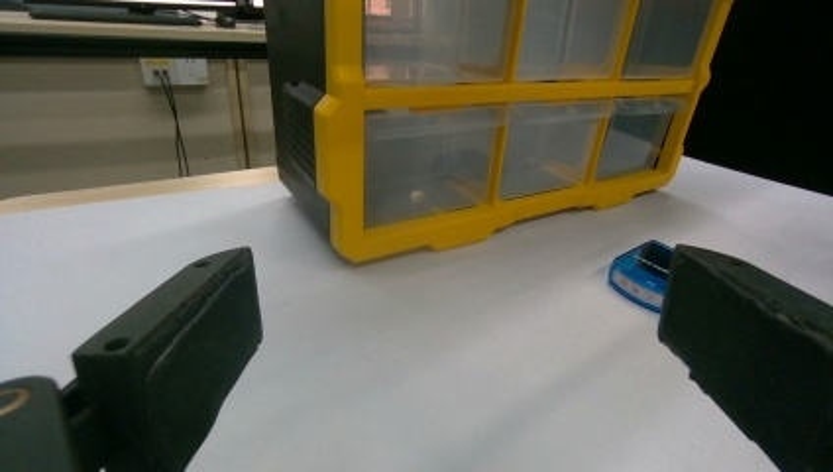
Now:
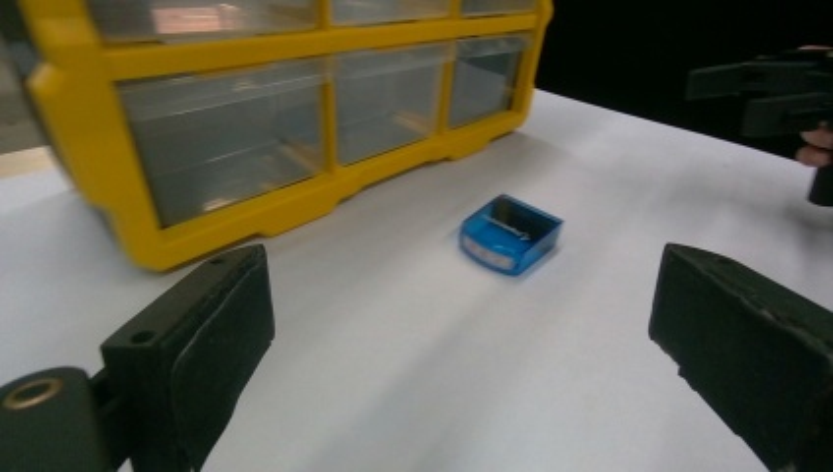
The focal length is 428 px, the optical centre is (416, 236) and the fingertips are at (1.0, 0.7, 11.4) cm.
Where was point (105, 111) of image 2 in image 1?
[355, 130]
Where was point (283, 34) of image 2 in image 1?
[479, 84]
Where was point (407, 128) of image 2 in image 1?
[555, 176]
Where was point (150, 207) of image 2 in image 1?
[362, 210]
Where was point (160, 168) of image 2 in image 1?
[370, 182]
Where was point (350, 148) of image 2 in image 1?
[508, 186]
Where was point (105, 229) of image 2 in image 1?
[313, 226]
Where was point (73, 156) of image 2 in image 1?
[326, 162]
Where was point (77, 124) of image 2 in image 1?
[337, 138]
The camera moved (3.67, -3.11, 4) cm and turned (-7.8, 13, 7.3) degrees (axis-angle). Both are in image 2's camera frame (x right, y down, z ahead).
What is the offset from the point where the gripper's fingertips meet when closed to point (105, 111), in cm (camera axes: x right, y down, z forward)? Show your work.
In image 1: (355, 130)
Lens distortion: small
Without the rotation = (355, 130) rotated by (7.8, -13, -7.3) degrees = (227, 72)
Disparity in x = 227 − 105 = 122 px
Pixels from centre = 227 − 416 = -189 px
Depth = (focal length × move right − pixels from centre × move ahead) / disparity = (428 × 3.67 − (-189) × 4) / 122 = (1570.76 − (-756)) / 122 = 2326.76 / 122 = 19.1 cm
Right of the camera ≈ -14.1 cm
Down from the camera ≈ -5.7 cm
Offset = (right, down, depth) − fingertips = (-14.1, -5.7, 19.1) − (1.0, 0.7, 11.4) = (-15.1, -6.4, 7.7) cm
Between the fingers? no
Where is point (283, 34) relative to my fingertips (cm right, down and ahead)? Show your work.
In image 1: (479, 84)
Lens distortion: small
Without the rotation = (479, 84) rotated by (7.8, -13, -7.3) degrees = (357, 14)
Disparity in x = 357 − 283 = 74 px
Pixels from centre = 357 − 416 = -59 px
Depth = (focal length × move right − pixels from centre × move ahead) / disparity = (428 × 3.67 − (-59) × 4) / 74 = (1570.76 − (-236)) / 74 = 1806.76 / 74 = 24.4 cm
Right of the camera ≈ -7.7 cm
Down from the camera ≈ -11.7 cm
Offset = (right, down, depth) − fingertips = (-7.7, -11.7, 24.4) − (1.0, 0.7, 11.4) = (-8.7, -12.4, 13.0) cm
Between the fingers? no
